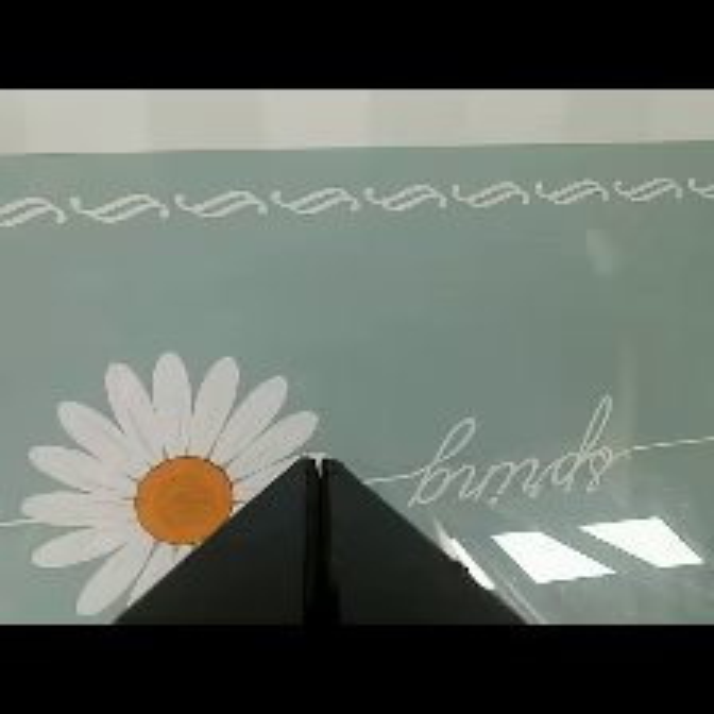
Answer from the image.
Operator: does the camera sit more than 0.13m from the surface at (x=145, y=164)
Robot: Yes
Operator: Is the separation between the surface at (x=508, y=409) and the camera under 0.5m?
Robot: Yes
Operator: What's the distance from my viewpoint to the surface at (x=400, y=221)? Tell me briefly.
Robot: It's about 0.295m away.
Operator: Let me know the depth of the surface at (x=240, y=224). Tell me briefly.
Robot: Close to 0.280m.
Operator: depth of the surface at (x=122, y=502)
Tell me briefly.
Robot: Roughly 0.295m.
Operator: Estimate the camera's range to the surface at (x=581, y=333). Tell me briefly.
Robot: 0.327m from the camera.
